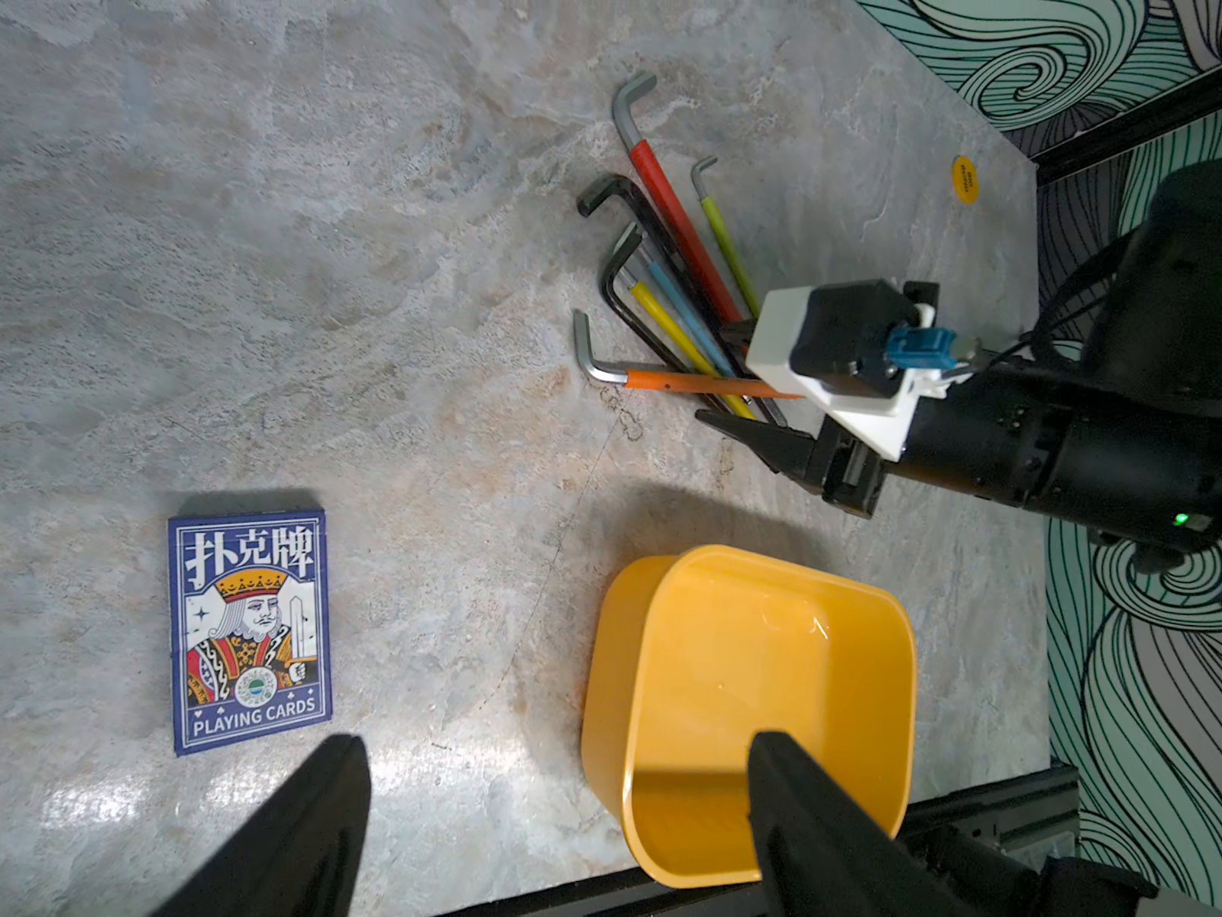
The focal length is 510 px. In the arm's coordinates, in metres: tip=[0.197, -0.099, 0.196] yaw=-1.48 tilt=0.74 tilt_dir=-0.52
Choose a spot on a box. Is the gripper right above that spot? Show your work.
Box: at (747, 682)
Going straight down, the gripper lands at: (383, 612)
Gap right in the image ≈ 0.250 m
Gap up in the image ≈ -0.062 m
Image right, in the arm's axes = (cos(yaw), sin(yaw)) = (cos(-1.48), sin(-1.48)) = (0.091, -0.996)
Image up, in the arm's axes = (-sin(yaw), cos(yaw)) = (0.996, 0.091)
Move = gap right · image right + gap up · image up = 0.250 · (0.091, -0.996) + (-0.062) · (0.996, 0.091) = (-0.039, -0.255) m
Goal = tip + move = (0.197, -0.099) + (-0.039, -0.255) = (0.158, -0.354) m
Distance to move = √((-0.039)² + (-0.255)²) = 0.258 m
Lined up (within 0.02 m)? 0.258 ≥ 0.02, so no
